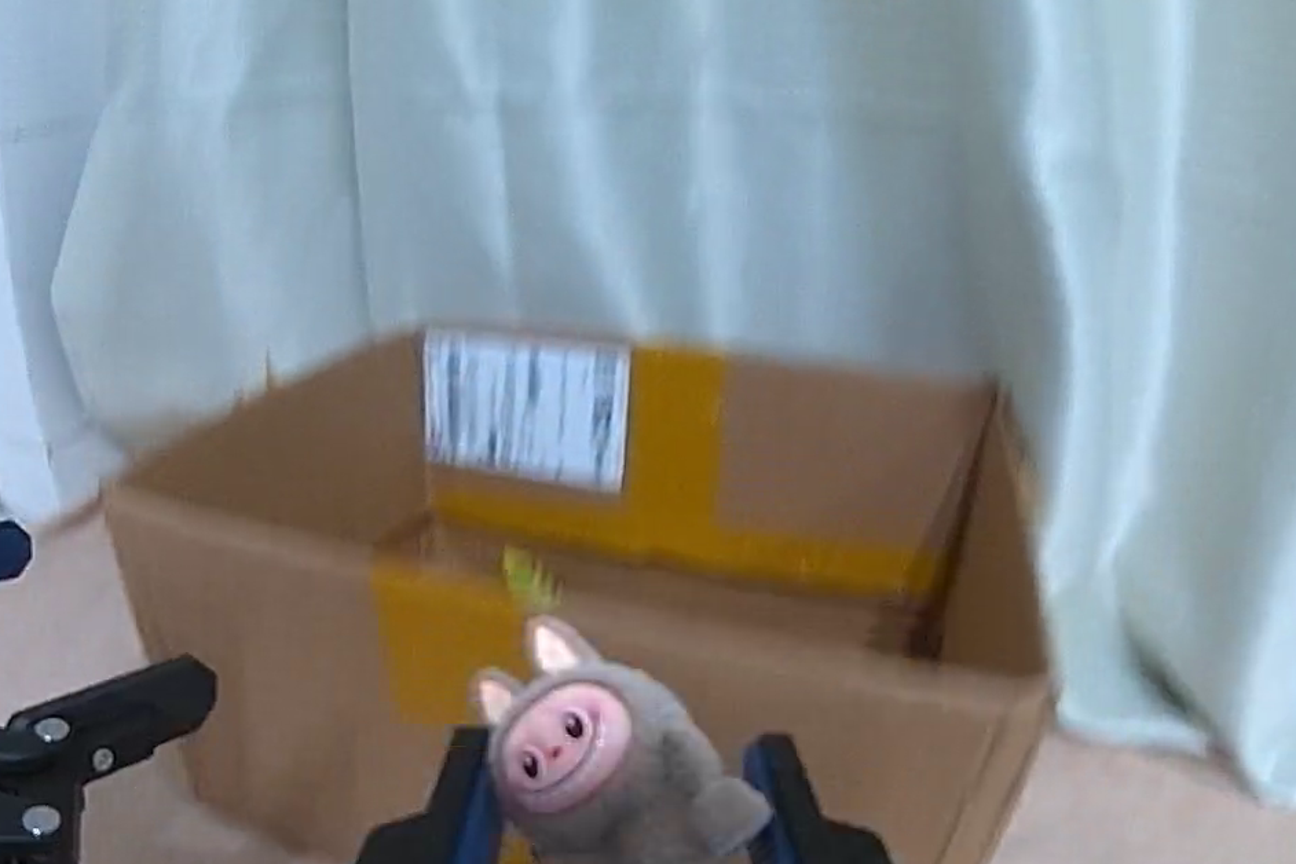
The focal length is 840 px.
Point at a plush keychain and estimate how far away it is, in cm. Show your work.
Location: (623, 802)
Endpoints: (520, 831), (677, 699)
Size in pixels = sqrt((677 - 520)^2 + (831 - 699)^2) = 205 px
Actual size ≈ 2.7 cm
Distance from the camera = focal length * actual size / size in pixels = 840 * 2.7 / 205 = 11.1 cm
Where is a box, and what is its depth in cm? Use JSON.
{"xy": [793, 541], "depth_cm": 45.8}
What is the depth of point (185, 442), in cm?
32.8
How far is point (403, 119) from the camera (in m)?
0.409
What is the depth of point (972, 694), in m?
0.195
